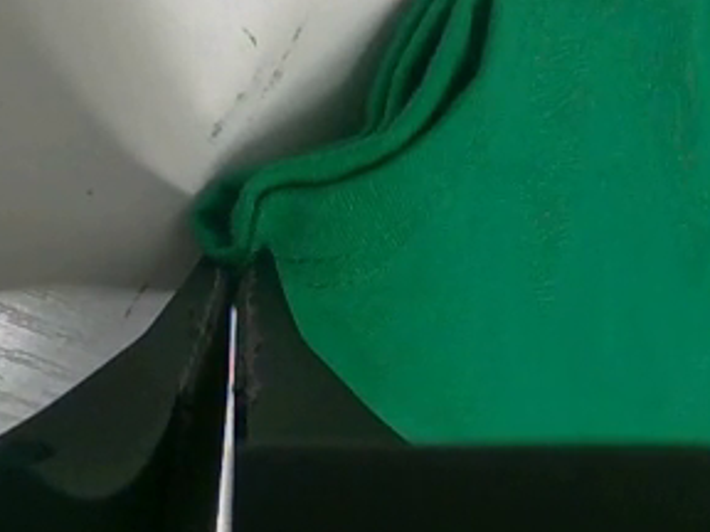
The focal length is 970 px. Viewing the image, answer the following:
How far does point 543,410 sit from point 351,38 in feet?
0.448

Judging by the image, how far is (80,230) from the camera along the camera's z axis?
12.7 cm

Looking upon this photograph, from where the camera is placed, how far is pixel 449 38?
14.8cm

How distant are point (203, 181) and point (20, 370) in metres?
0.037

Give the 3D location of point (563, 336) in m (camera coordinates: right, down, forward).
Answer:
(0.047, 0.016, 0.230)

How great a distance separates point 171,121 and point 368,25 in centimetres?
3.3

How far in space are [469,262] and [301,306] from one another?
1.54 inches

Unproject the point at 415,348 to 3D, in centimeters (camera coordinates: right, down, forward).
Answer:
(1.1, 1.6, 19.3)

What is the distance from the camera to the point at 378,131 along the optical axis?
0.150 m

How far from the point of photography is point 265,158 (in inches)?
5.57

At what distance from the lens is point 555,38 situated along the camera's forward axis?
16.5 cm

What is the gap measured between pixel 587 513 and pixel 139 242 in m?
0.109

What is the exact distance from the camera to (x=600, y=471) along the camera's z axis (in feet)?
0.116

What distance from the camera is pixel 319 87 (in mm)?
140

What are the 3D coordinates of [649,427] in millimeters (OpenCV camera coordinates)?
(86, 47, 301)

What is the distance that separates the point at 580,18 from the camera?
6.52 inches

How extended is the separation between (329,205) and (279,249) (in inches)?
0.41

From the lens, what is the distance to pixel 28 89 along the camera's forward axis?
4.28 inches
